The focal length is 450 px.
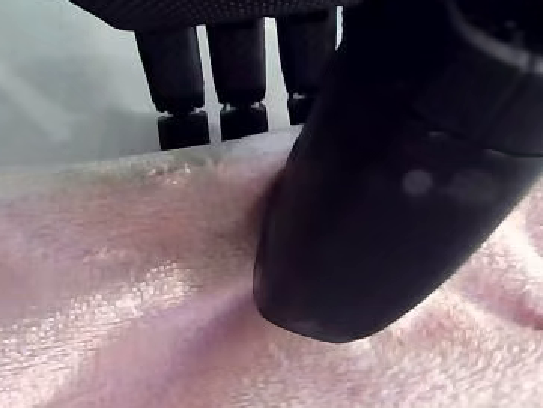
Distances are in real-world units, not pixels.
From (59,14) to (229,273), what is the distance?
13.3 centimetres

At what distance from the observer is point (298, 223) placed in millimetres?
79

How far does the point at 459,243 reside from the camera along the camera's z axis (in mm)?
68

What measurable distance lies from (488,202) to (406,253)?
1.6cm

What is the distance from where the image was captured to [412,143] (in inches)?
2.27

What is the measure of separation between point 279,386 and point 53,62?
0.146 metres

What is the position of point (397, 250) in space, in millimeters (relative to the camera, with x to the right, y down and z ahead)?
(20, 7, 72)

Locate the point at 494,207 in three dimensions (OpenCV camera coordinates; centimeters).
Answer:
(3.0, 0.0, 6.1)

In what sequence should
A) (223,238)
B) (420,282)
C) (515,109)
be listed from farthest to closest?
(223,238) → (420,282) → (515,109)

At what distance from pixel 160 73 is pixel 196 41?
0.040 feet

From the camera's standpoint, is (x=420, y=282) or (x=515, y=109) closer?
(x=515, y=109)

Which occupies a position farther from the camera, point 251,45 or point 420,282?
point 251,45

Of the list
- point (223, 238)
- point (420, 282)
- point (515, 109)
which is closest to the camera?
point (515, 109)

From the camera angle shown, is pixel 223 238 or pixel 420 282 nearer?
pixel 420 282

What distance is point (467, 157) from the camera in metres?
0.056

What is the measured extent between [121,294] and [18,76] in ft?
0.384

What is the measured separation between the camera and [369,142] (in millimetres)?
61

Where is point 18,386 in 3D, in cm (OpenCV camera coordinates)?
(-5.6, 4.0, 10.5)

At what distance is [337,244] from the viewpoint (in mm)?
75

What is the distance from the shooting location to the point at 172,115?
0.122 meters

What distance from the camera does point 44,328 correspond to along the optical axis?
10.3 cm

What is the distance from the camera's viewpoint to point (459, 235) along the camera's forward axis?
0.067 meters
